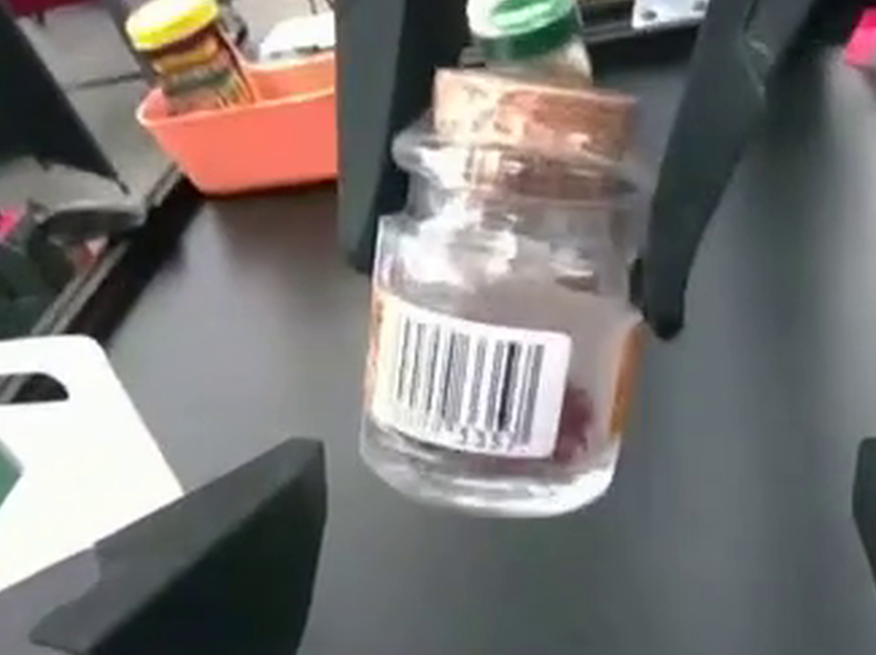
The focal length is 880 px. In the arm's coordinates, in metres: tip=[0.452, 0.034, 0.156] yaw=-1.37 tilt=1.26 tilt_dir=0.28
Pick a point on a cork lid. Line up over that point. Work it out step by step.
Cork lid: pixel (532, 117)
Going straight down, the gripper lands: below the image
Offset right in the image ≈ 0.001 m
Offset up in the image ≈ 0.030 m
Image right, in the arm's axes = (cos(yaw), sin(yaw)) = (cos(-1.37), sin(-1.37)) = (0.199, -0.980)
Image up, in the arm's axes = (-sin(yaw), cos(yaw)) = (0.980, 0.199)
Move = offset right × image right + offset up × image up = 0.001 × (0.199, -0.980) + 0.030 × (0.980, 0.199) = (0.030, 0.005) m
New position = tip + move = (0.452, 0.034) + (0.030, 0.005) = (0.482, 0.039) m
Distance to move = √(0.030² + 0.005²) = 0.030 m
Already lined up (within 0.02 m)? 0.030 ≥ 0.02, so no
